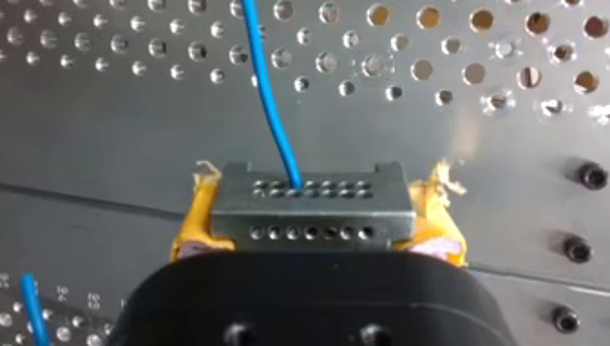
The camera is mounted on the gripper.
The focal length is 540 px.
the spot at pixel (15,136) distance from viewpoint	0.285 m
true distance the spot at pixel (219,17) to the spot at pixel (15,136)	0.133 m
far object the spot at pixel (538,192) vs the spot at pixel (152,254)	the spot at pixel (152,254)
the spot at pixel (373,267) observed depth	0.086 m
